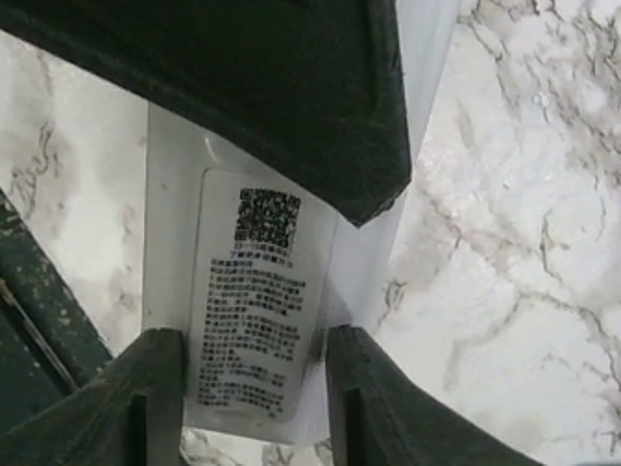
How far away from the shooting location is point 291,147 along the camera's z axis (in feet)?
0.355

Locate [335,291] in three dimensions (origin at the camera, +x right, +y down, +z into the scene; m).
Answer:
(0.005, 0.011, 0.137)

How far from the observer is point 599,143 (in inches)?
12.35

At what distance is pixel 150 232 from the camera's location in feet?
0.453

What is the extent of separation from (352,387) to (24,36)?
2.58 inches

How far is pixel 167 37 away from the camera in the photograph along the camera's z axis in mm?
98

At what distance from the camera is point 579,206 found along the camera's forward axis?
0.320 meters

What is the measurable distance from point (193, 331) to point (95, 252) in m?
0.182

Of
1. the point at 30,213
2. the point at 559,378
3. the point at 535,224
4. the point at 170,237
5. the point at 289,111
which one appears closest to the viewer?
the point at 289,111

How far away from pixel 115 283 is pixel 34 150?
0.215 ft

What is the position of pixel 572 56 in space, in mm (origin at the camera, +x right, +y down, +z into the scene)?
(108, -73, 303)

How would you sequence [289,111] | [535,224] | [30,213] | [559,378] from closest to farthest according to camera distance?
[289,111] → [30,213] → [535,224] → [559,378]

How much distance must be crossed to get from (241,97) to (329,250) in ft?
0.126

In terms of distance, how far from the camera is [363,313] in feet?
0.477

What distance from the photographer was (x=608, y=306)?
334 millimetres

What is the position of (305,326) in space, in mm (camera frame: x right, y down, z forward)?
(-1, 18, 141)

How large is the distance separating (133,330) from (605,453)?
234 mm

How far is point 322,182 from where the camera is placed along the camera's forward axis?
112 millimetres

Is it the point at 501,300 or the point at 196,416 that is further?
the point at 501,300

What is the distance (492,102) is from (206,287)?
20.5cm

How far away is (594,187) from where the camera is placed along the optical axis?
319 millimetres

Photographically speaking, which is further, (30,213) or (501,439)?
(501,439)

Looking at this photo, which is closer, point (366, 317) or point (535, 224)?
point (366, 317)
